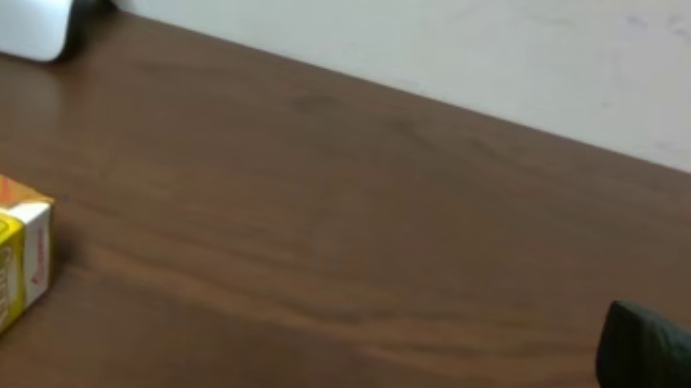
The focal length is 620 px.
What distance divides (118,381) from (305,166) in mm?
226

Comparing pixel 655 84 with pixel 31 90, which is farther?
pixel 655 84

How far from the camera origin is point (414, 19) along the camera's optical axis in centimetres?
59.2

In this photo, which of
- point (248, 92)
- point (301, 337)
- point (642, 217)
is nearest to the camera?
point (301, 337)

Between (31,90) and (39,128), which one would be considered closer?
(39,128)

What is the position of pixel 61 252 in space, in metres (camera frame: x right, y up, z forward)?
(-0.149, -0.031, 0.314)

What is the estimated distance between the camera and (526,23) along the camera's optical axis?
597 millimetres

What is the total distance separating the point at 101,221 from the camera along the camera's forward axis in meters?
0.34

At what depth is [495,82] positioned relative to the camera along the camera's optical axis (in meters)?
0.63

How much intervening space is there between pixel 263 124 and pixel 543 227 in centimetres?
23.0

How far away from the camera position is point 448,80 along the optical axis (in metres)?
0.63

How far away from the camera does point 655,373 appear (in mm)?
90

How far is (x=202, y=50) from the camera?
22.07 inches

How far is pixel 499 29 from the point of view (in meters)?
0.60

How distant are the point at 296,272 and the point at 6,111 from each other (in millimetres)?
227

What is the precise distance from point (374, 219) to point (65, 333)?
0.716 ft

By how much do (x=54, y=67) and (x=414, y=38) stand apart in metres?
0.33

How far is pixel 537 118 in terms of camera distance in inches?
25.72

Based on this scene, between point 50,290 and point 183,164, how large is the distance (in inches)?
5.52

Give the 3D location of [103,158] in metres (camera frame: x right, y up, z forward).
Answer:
(-0.158, 0.023, 0.387)

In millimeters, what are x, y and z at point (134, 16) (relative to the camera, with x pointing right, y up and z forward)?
(-209, 175, 578)

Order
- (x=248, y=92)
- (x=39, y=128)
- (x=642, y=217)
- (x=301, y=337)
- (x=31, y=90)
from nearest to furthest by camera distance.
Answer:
(x=301, y=337), (x=39, y=128), (x=31, y=90), (x=248, y=92), (x=642, y=217)

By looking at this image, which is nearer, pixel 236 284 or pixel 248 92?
pixel 236 284
